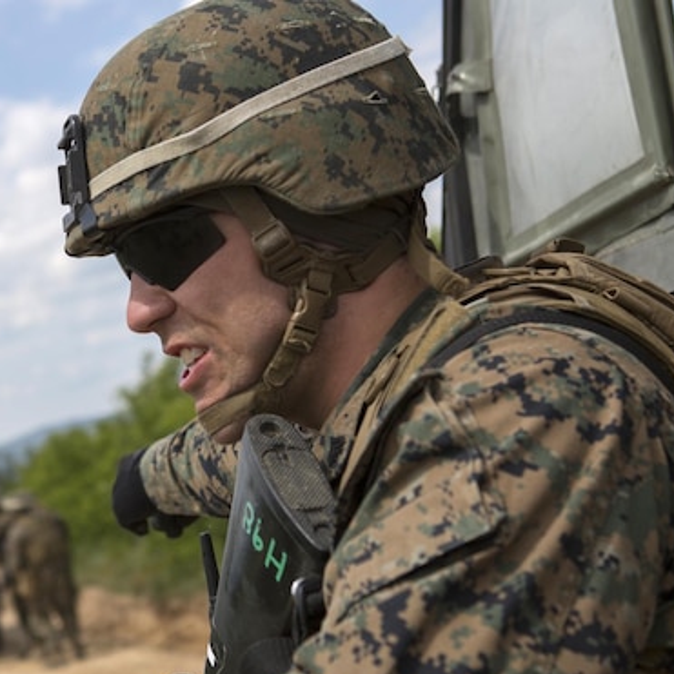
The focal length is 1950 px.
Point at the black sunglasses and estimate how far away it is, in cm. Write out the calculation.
Pixel: (169, 246)
Edge pixels: (118, 262), (220, 229)
Apparent span = √((220 - 118)² + (262 - 229)²) = 107 px
Actual span ≈ 7.6 cm
Distance from the camera = focal length × actual span / apparent span = 1950 × 7.6 / 107 = 138.5 cm
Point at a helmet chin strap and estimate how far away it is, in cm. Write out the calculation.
Pixel: (306, 291)
Edge pixels: (213, 436), (415, 215)
Apparent span = √((415 - 213)² + (436 - 215)²) = 299 px
Actual span ≈ 20.9 cm
Distance from the camera = focal length × actual span / apparent span = 1950 × 20.9 / 299 = 136.3 cm
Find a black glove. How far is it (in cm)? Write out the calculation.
Pixel: (140, 502)
Edge pixels: (118, 460), (169, 536)
Apparent span = √((169 - 118)² + (536 - 460)²) = 92 px
Actual span ≈ 8.8 cm
Distance from the camera = focal length × actual span / apparent span = 1950 × 8.8 / 92 = 186.5 cm
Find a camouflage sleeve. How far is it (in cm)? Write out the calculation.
Pixel: (204, 471)
Edge pixels: (142, 480), (342, 449)
Apparent span = √((342 - 142)² + (480 - 449)²) = 202 px
Actual span ≈ 18.5 cm
Distance from the camera = focal length × actual span / apparent span = 1950 × 18.5 / 202 = 178.6 cm
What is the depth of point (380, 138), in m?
1.372
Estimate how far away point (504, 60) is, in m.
1.928
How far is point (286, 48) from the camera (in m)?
1.384
